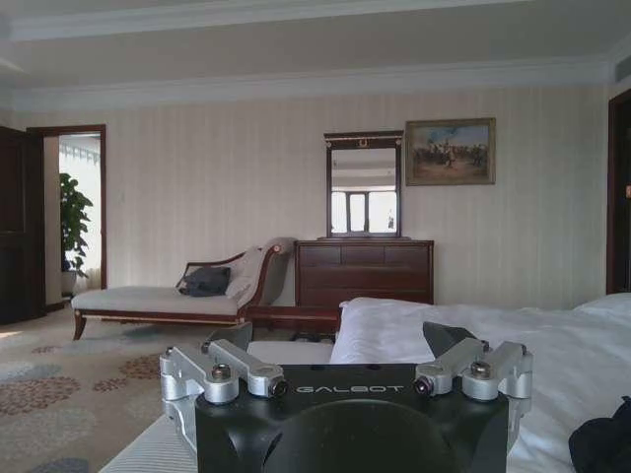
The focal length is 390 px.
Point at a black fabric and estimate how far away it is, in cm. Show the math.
Location: (207, 281)
Opposite edges: (183, 281), (229, 281)
Apparent size = 229 - 183 = 46 px
Actual size ~ 39.9 cm
Depth = focal length * actual size / apparent size = 390 * 39.9 / 46 = 338.3 cm
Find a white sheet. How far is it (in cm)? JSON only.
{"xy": [582, 349], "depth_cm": 100.9}
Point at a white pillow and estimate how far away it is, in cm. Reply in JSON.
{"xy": [614, 304], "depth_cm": 156.7}
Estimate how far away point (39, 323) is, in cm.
390.7
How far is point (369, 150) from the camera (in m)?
3.625
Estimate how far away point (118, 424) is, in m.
1.879
